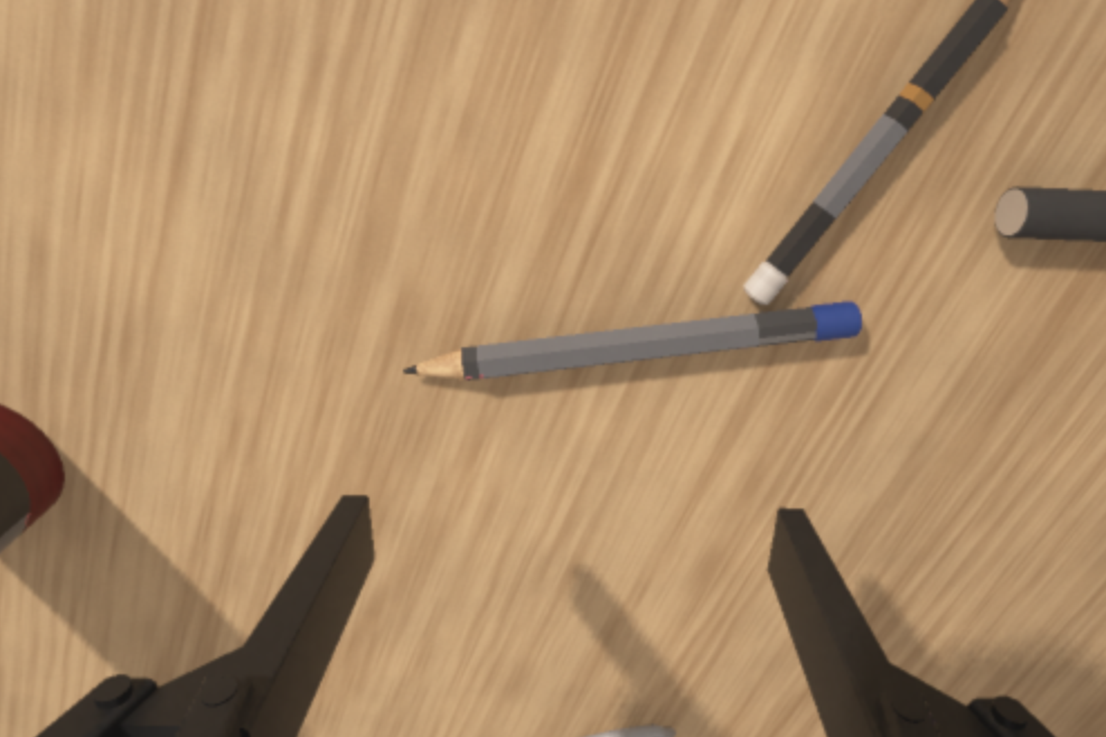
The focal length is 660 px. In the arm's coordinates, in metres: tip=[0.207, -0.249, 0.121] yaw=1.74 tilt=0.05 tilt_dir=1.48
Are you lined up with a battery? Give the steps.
Battery: pixel (1095, 216)
Where the gripper would land: (568, 392)
Gap right in the picture ~ 0.142 m
Gap up in the picture ~ 0.064 m
Picture right, in the arm's axes = (cos(yaw), sin(yaw)) = (cos(1.74), sin(1.74)) = (-0.168, 0.986)
Picture up, in the arm's axes = (-sin(yaw), cos(yaw)) = (-0.986, -0.168)
Move = gap right * picture right + gap up * picture up = 0.142 * (-0.168, 0.986) + 0.064 * (-0.986, -0.168) = (-0.087, 0.129) m
New position = tip + move = (0.207, -0.249) + (-0.087, 0.129) = (0.120, -0.120) m
Length of the move = sqrt((-0.087)**2 + 0.129**2) = 0.156 m
Lined up (within 0.02 m)? 0.156 >= 0.02, so no
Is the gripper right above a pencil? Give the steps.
Pencil: pixel (648, 343)
Where the gripper would land: (568, 392)
Gap right in the picture ~ 0.022 m
Gap up in the picture ~ 0.022 m
Picture right, in the arm's axes = (cos(yaw), sin(yaw)) = (cos(1.74), sin(1.74)) = (-0.168, 0.986)
Picture up, in the arm's axes = (-sin(yaw), cos(yaw)) = (-0.986, -0.168)
Move = gap right * picture right + gap up * picture up = 0.022 * (-0.168, 0.986) + 0.022 * (-0.986, -0.168) = (-0.025, 0.018) m
New position = tip + move = (0.207, -0.249) + (-0.025, 0.018) = (0.182, -0.231) m
Length of the move = sqrt((-0.025)**2 + 0.018**2) = 0.031 m
Lined up (within 0.02 m)? 0.031 >= 0.02, so no
